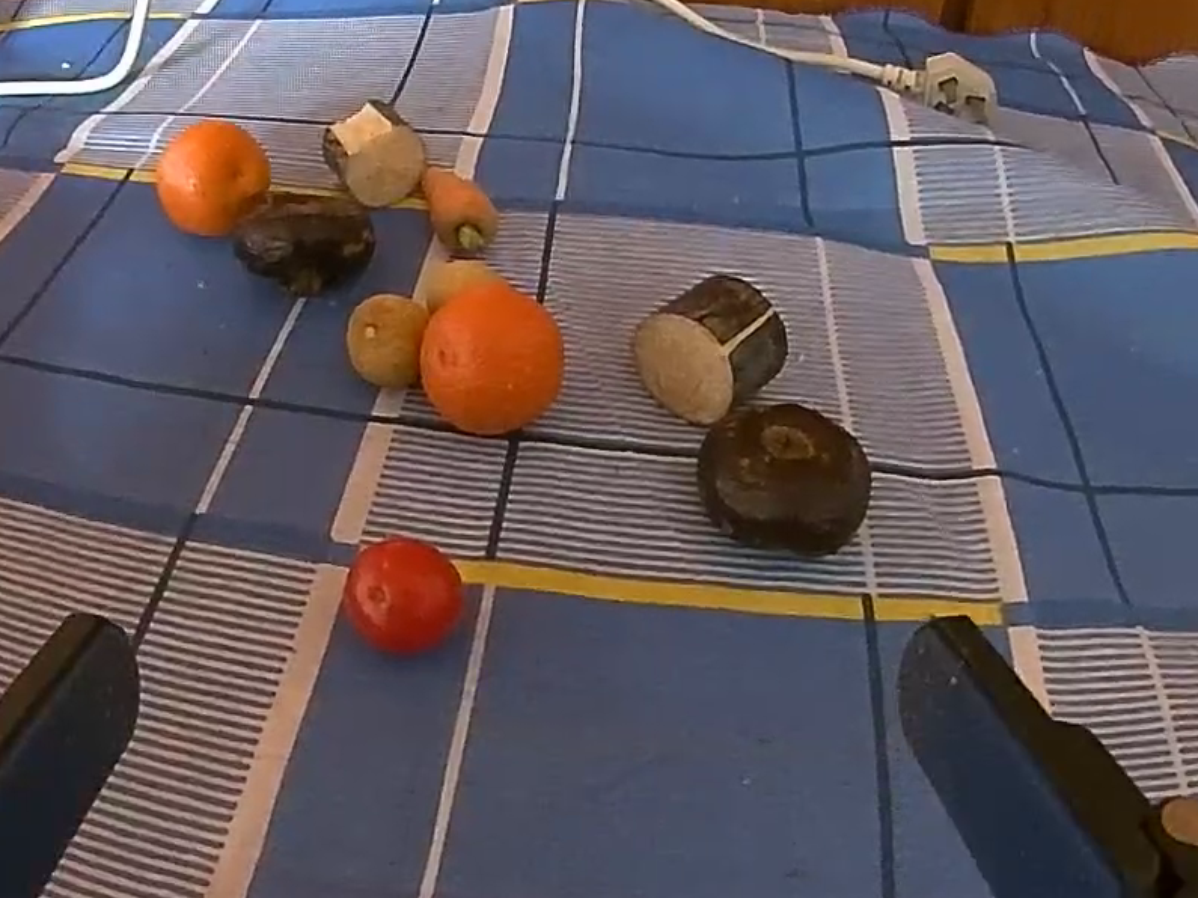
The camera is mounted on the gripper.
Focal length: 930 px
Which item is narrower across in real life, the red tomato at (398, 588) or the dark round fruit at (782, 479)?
The red tomato
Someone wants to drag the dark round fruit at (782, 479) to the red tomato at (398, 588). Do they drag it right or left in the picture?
Left
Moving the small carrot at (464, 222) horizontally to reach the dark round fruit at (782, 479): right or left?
Right
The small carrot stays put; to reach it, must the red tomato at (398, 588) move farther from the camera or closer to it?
Farther
